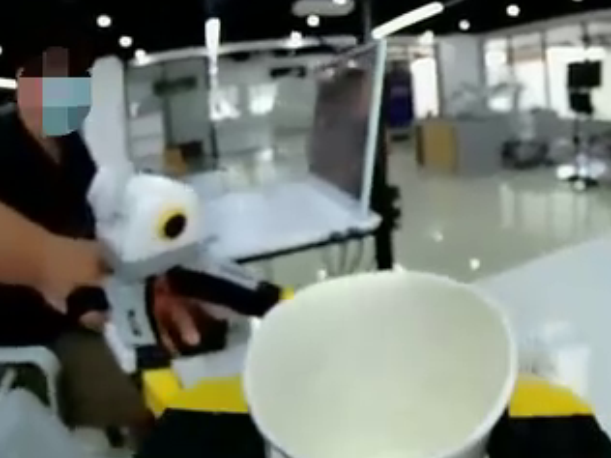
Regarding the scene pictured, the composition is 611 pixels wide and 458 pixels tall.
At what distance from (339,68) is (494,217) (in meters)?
3.32

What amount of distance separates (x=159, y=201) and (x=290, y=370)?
0.676 ft

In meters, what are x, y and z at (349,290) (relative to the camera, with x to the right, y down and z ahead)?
(0.012, 0.018, 0.118)

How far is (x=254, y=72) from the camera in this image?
573.6 cm

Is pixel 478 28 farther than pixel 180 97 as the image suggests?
No

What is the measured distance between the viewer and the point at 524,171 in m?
4.85

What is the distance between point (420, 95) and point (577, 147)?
7.535ft

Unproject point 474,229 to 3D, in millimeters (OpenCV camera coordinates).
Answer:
(1445, 13, 3299)

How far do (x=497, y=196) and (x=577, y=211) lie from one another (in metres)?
0.97

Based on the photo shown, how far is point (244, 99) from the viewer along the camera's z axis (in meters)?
5.85

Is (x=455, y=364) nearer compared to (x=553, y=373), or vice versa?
(x=455, y=364)

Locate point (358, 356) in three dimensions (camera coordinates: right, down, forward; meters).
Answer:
(0.016, 0.040, 0.124)

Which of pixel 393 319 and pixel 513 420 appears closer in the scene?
pixel 513 420

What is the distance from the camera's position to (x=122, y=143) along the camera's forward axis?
20.268 ft

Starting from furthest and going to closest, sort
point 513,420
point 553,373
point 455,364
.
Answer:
point 553,373 > point 455,364 > point 513,420

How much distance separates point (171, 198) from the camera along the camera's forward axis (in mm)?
286

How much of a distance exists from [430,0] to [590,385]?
19.194 ft

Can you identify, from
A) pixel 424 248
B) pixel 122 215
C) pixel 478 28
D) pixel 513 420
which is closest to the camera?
pixel 513 420

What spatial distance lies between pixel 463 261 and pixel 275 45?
4.39 metres

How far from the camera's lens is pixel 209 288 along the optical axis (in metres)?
0.34

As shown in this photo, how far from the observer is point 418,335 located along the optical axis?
4.63 inches

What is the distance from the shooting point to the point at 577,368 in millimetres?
311

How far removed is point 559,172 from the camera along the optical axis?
178.53 inches
